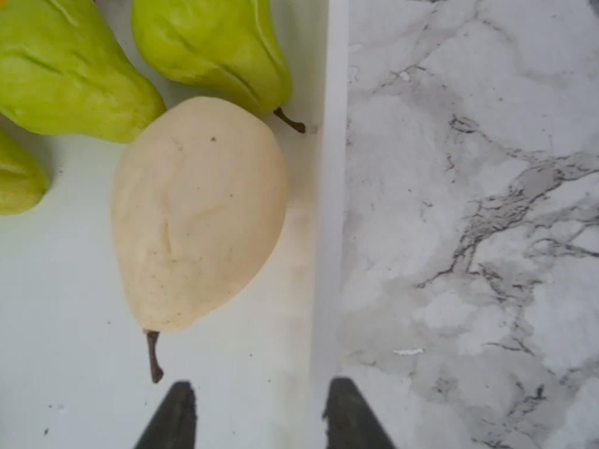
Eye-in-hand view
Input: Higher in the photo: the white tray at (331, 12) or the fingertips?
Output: The white tray at (331, 12).
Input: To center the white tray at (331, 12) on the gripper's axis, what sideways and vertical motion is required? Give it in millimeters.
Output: 29 millimeters to the right, 74 millimeters up.
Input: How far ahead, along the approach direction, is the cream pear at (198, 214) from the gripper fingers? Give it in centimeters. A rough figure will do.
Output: ~6 centimeters.
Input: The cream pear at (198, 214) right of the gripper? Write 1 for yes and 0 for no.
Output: 0
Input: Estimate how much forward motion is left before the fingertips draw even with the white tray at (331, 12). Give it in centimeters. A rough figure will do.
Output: ~10 centimeters.
